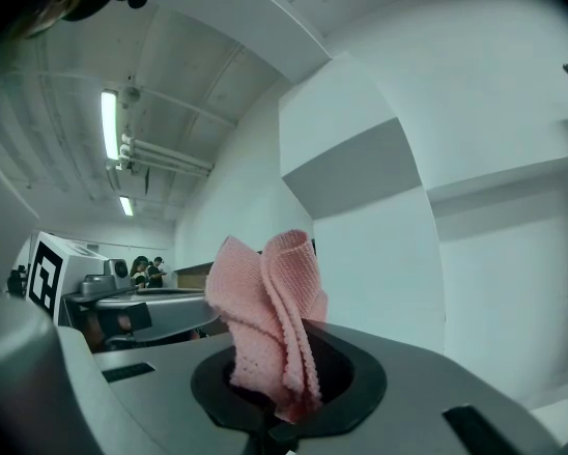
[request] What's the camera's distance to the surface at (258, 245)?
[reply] 98.1 centimeters
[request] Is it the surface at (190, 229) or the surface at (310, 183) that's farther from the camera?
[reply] the surface at (190, 229)
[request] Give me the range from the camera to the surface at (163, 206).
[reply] 358.1 centimeters
